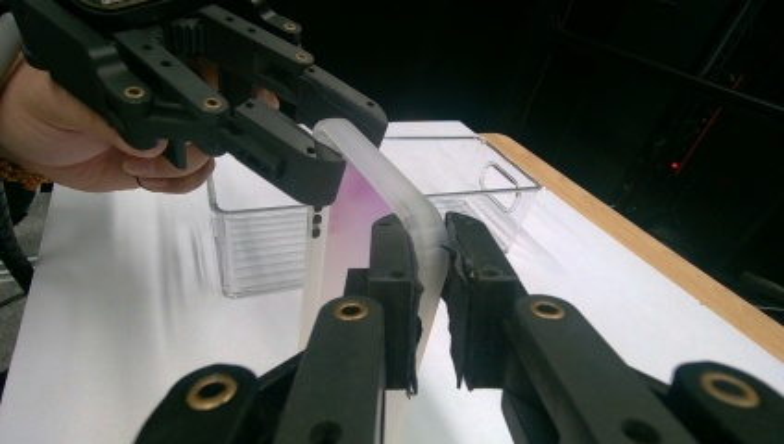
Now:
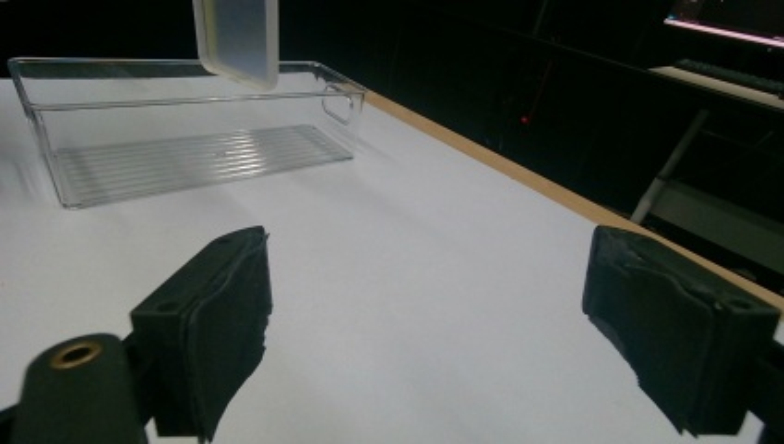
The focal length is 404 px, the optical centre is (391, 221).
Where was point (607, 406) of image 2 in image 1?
out of view
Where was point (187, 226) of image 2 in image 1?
hidden
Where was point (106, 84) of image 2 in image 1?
hidden
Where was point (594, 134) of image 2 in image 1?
[774, 200]
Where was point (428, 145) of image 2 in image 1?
[591, 237]
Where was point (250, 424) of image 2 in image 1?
out of view
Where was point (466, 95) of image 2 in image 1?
[611, 136]
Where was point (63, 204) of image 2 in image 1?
[225, 292]
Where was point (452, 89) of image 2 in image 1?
[595, 128]
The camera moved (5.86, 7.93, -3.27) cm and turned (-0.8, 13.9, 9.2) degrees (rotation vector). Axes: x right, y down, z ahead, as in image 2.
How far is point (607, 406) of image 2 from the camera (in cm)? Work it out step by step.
In image 1: out of view, so can't triangulate
Estimated depth ≈ 22.3 cm
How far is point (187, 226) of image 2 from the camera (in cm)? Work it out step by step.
In image 1: hidden, so can't triangulate
Estimated depth ≈ 28.3 cm
